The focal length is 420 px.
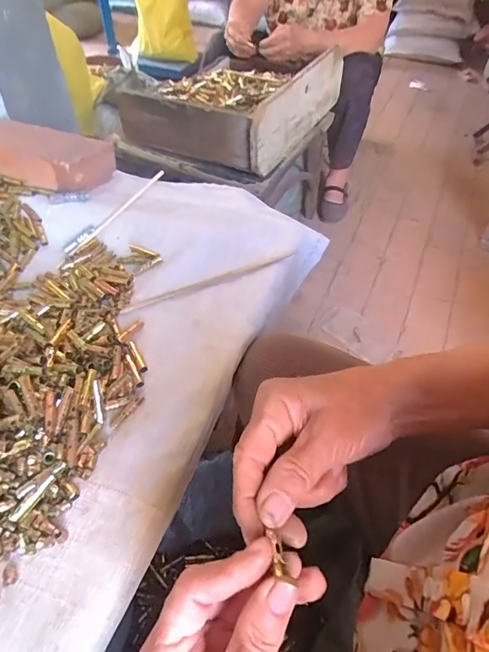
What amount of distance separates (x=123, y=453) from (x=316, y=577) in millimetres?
203

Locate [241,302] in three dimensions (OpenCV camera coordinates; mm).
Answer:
(-3, -26, 466)

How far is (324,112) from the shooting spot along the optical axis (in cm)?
110.1

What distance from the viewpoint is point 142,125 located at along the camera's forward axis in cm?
94.8

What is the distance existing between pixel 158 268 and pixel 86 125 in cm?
107.4

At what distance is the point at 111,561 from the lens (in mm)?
310

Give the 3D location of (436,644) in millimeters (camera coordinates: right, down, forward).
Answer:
(118, 196, 257)

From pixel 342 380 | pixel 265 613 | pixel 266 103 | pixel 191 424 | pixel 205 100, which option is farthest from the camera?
pixel 205 100

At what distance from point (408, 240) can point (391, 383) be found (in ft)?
4.176

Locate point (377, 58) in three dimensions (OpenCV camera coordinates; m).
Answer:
(0.392, -0.789, 1.231)

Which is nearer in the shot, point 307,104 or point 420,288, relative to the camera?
point 307,104

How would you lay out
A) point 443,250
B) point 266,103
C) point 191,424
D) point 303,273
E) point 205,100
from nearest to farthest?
point 191,424
point 303,273
point 266,103
point 205,100
point 443,250

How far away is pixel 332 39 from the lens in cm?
120.4

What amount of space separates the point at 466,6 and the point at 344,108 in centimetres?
154.6

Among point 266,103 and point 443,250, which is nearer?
point 266,103

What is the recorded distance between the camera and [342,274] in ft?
4.479

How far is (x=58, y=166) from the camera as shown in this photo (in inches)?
22.50

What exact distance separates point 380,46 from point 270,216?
104.2 centimetres

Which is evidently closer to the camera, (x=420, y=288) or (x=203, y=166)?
(x=203, y=166)

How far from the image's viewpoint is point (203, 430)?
384mm

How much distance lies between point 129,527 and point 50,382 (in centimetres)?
14.7

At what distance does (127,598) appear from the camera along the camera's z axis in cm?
30.8

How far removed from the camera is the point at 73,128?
86.6 centimetres
